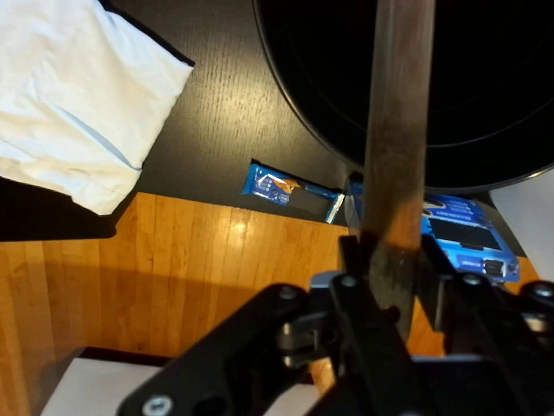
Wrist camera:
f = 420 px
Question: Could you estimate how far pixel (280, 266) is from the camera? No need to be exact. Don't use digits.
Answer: one hundred sixty-five centimetres

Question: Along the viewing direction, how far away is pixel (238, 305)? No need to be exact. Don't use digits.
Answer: one hundred seventy-four centimetres

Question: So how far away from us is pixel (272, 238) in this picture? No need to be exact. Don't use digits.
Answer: one hundred fifty-nine centimetres

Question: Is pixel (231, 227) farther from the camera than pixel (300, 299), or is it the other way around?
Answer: pixel (231, 227)

